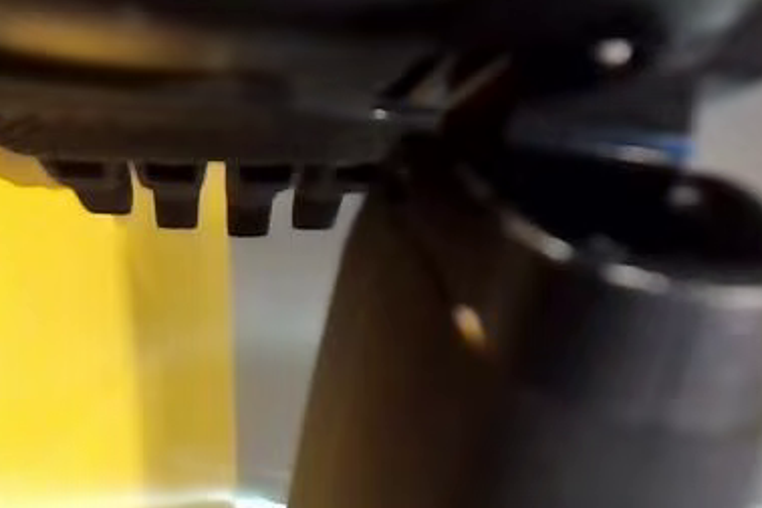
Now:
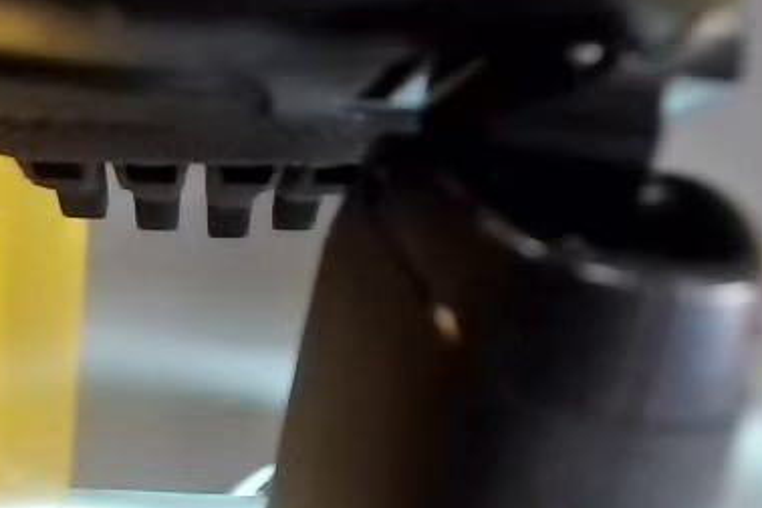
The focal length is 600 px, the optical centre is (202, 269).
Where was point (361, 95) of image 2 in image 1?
on the gripper
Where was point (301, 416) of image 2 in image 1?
on the gripper
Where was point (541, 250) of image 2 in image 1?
on the gripper
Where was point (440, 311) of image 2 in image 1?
on the gripper
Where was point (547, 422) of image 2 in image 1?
on the gripper
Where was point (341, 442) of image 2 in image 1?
on the gripper
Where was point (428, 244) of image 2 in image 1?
on the gripper
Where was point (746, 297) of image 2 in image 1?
on the gripper
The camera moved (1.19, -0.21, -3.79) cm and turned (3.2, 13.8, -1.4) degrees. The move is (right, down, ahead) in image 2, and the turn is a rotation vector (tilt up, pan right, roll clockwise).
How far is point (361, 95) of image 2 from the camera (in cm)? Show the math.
Same point in image 1: it moves with the camera, so can't triangulate
Depth by eye: about 5.7 cm
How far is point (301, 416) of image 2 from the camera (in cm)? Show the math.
Same point in image 1: it moves with the camera, so can't triangulate
Depth by eye: about 7.3 cm
